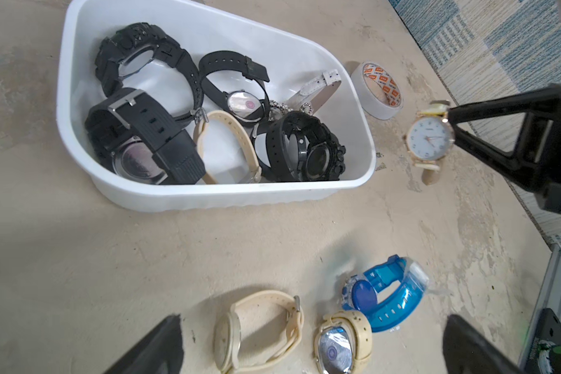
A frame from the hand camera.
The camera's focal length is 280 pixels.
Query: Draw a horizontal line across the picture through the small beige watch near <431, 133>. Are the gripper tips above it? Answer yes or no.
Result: No.
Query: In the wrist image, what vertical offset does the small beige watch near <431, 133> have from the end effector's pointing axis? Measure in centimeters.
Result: Up by 2.0 cm.
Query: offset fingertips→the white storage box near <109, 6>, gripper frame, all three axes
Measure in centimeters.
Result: Left by 14.6 cm / up by 9.6 cm / forward by 16.3 cm.
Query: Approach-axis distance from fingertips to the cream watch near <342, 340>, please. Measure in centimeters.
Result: About 7.2 cm.
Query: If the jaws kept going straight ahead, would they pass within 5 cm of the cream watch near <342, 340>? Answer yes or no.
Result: No.
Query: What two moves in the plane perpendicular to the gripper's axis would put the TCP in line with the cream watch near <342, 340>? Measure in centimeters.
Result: Right by 2.2 cm / down by 11.8 cm.
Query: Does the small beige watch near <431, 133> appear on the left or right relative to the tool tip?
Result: Right.
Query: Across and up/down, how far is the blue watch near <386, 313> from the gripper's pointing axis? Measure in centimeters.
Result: Right by 5.4 cm / down by 9.7 cm.
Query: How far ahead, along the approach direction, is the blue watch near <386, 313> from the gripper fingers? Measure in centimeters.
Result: About 7.8 cm.
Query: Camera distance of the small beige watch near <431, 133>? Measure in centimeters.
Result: About 20.0 cm.
